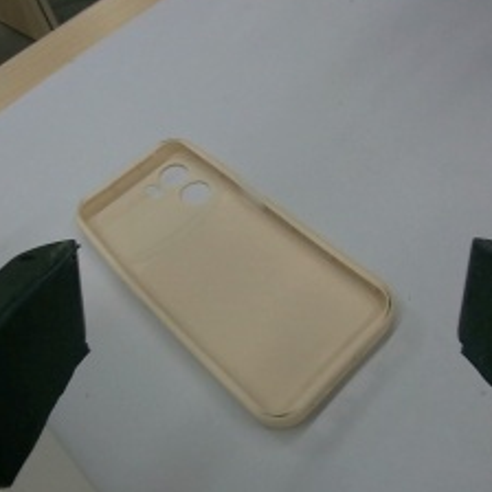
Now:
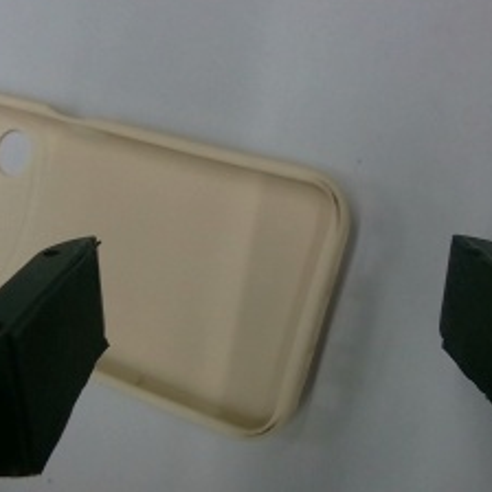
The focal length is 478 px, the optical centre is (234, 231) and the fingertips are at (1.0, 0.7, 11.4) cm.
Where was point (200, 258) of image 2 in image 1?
[281, 302]
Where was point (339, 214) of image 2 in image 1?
[387, 314]
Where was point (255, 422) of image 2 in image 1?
[269, 413]
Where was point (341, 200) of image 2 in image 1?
[392, 308]
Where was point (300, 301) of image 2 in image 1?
[336, 355]
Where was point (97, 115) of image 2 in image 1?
[265, 196]
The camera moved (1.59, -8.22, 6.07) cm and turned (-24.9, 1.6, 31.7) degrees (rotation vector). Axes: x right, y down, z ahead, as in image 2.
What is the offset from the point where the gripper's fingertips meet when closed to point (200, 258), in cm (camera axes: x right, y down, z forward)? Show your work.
In image 1: (281, 302)
Lens distortion: small
Without the rotation = (281, 302) rotated by (24.9, -1.6, -31.7) degrees = (243, 67)
Disparity in y = 67 - 258 = -191 px
Pixels from centre = 67 - 231 = -164 px
Depth = (focal length × move down - pixels from centre × move ahead) / disparity = (478 × (-8.22) - (-164) × 6.07) / (-191) = (-3929.16 - (-995.48)) / (-191) = -2933.68 / (-191) = 15.4 cm
Right of the camera = (x - centre x) × depth / focal length = (200 - 234) × 15.4 / 478 = -1.1 cm
Down from the camera = (y - centre y) × depth / focal length = (258 - 231) × 15.4 / 478 = 0.9 cm
From the fingertips = (right, down, depth) - fingertips = (-1.1, 0.9, 15.4) - (1.0, 0.7, 11.4) = (-2.1, 0.2, 4.0) cm
Between the fingers? no
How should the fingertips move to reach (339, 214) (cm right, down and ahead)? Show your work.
In image 1: (387, 314)
Lens distortion: small
Without the rotation = (387, 314) rotated by (24.9, -1.6, -31.7) degrees = (344, 18)
Disparity in y = 18 - 214 = -196 px
Pixels from centre = 18 - 231 = -213 px
Depth = (focal length × move down - pixels from centre × move ahead) / disparity = (478 × (-8.22) - (-213) × 6.07) / (-196) = (-3929.16 - (-1292.91)) / (-196) = -2636.25 / (-196) = 13.5 cm
Right of the camera = (x - centre x) × depth / focal length = (339 - 234) × 13.5 / 478 = 3.0 cm
Down from the camera = (y - centre y) × depth / focal length = (214 - 231) × 13.5 / 478 = -0.5 cm
From the fingertips = (right, down, depth) - fingertips = (3.0, -0.5, 13.5) - (1.0, 0.7, 11.4) = (2.0, -1.2, 2.1) cm
Between the fingers? no
